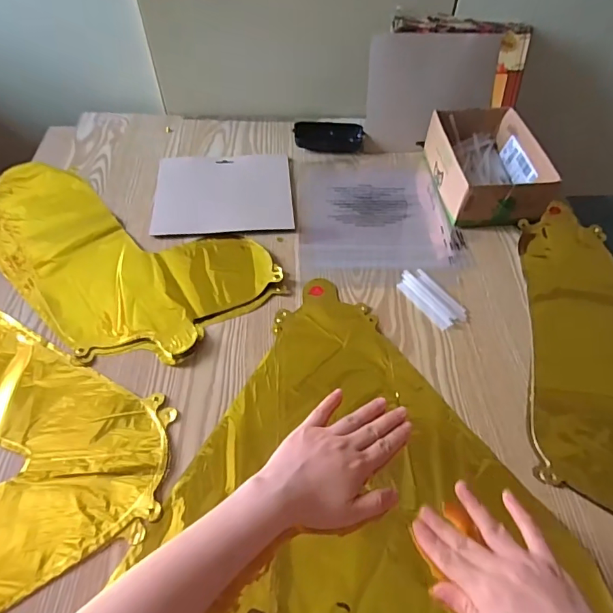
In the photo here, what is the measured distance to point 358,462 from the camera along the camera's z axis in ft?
1.299

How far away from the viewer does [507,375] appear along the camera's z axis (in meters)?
0.482

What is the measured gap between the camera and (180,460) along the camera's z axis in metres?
0.422

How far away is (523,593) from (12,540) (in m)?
0.406

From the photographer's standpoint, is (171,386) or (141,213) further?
(141,213)

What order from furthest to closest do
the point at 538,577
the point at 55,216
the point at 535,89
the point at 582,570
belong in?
the point at 535,89 > the point at 55,216 > the point at 582,570 > the point at 538,577

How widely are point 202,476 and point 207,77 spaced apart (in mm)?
650

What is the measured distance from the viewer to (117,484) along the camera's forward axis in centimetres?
40.7

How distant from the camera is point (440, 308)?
0.535m

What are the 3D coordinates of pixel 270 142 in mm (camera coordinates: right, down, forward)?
(-61, -275, 752)

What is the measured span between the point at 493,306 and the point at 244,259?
31.4 cm

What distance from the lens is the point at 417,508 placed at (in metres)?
0.396

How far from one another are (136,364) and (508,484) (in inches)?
15.35

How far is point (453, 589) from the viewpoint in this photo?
34.9cm

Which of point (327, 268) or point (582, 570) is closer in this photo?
point (582, 570)

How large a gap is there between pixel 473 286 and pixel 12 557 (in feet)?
1.780

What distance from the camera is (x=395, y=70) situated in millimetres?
688

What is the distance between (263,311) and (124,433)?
197mm

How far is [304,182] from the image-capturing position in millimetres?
685

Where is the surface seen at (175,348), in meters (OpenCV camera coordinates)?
(-0.145, 0.046, 0.494)

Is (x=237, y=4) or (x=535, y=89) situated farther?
(x=535, y=89)

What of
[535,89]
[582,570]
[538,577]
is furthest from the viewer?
[535,89]

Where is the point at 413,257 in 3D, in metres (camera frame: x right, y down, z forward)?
(0.140, -0.064, 0.588)
